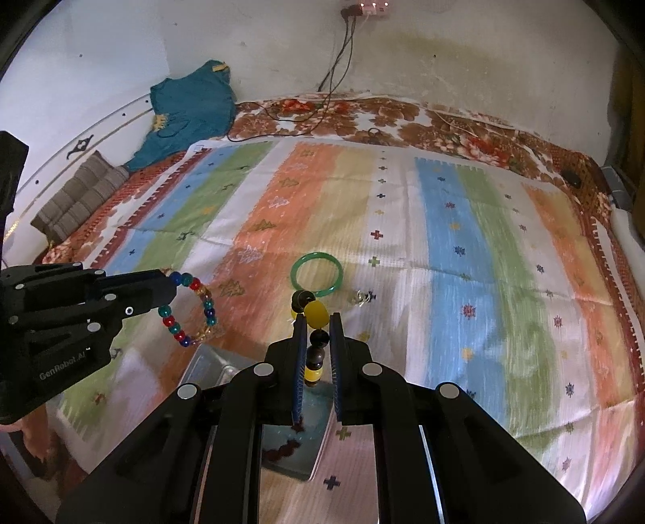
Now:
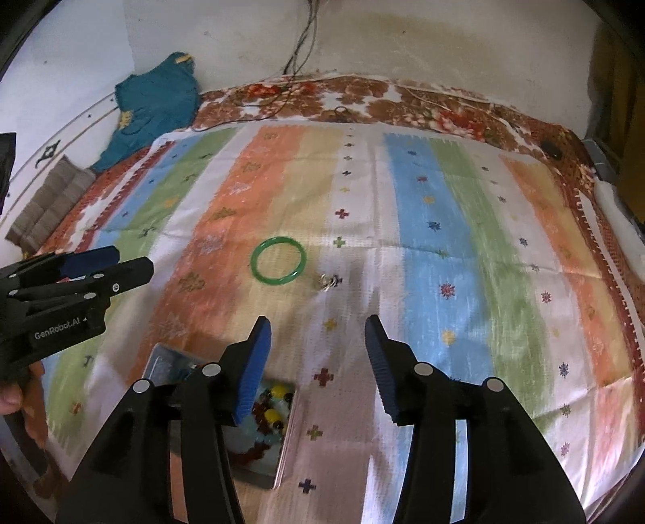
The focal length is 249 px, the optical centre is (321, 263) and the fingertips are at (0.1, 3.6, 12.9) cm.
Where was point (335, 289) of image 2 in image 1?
[369, 305]
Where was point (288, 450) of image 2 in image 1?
[324, 447]
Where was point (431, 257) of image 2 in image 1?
[455, 280]
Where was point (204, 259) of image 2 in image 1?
[244, 267]
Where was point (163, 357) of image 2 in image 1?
[204, 356]
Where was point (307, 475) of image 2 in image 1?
[333, 472]
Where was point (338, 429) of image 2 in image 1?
[365, 431]
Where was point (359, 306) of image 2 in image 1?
[390, 321]
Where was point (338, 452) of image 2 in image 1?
[363, 453]
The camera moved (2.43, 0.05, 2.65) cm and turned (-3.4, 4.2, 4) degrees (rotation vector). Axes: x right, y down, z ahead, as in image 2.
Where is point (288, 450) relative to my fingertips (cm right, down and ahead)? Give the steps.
Match in image 1: (324, 447)
Lens distortion: too large to triangulate
Depth by eye ≈ 17.7 cm
Right of the camera ≈ -3.1 cm
Down from the camera ≈ 17.0 cm
From the fingertips = (right, down, depth) − fingertips = (-3.1, 17.0, 17.7) − (0.1, 3.6, 12.9) = (-3.2, 13.4, 4.8) cm
If I closed now, would that point be between the fingertips? no
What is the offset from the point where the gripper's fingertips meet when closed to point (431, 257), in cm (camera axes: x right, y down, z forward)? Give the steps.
Match in image 1: (455, 280)
Lens distortion: too large to triangulate
Depth by eye ≈ 30.9 cm
Right of the camera ≈ 14.6 cm
Down from the camera ≈ -0.9 cm
From the fingertips = (right, down, depth) − fingertips = (14.6, -0.9, 30.9) − (0.1, 3.6, 12.9) = (14.5, -4.5, 18.0) cm
If I closed now, would that point be between the fingertips? no
